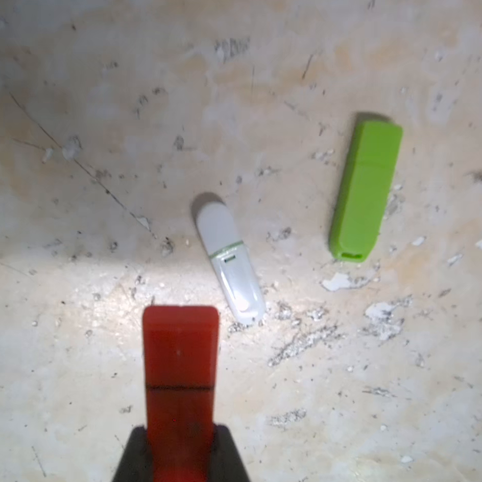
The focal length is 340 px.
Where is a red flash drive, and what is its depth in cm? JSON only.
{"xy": [178, 328], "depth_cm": 7.0}
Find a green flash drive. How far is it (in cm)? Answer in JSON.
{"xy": [369, 166], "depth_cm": 14.9}
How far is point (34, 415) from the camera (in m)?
0.178
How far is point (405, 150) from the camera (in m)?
0.157
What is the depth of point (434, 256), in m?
0.171
